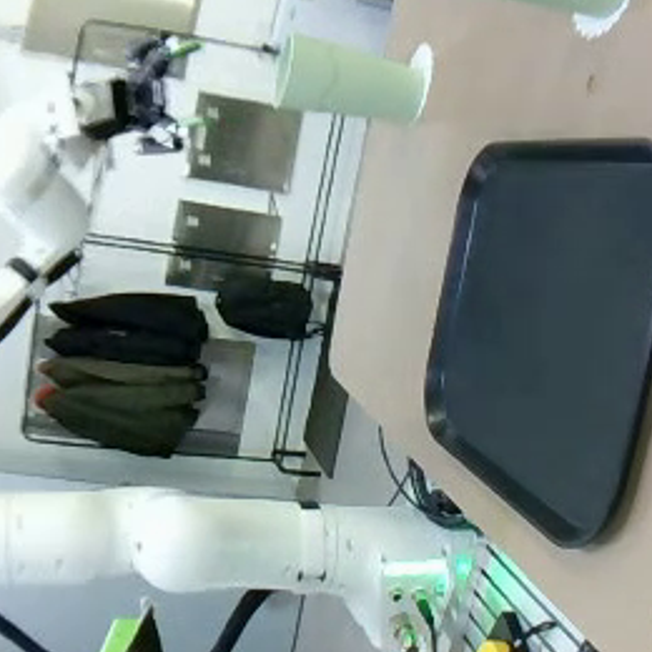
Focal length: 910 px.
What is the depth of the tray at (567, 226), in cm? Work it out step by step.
Physical size ≈ 26.7 cm
Edges: (516, 509), (584, 141)
Apparent size = √((584 - 516)² + (509 - 141)²) = 374 px
Distance from the camera = focal length · physical size / apparent size = 910 · 26.7 / 374 = 65.0 cm
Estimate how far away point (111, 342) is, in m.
4.010
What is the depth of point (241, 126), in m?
4.205
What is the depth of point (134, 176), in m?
4.115
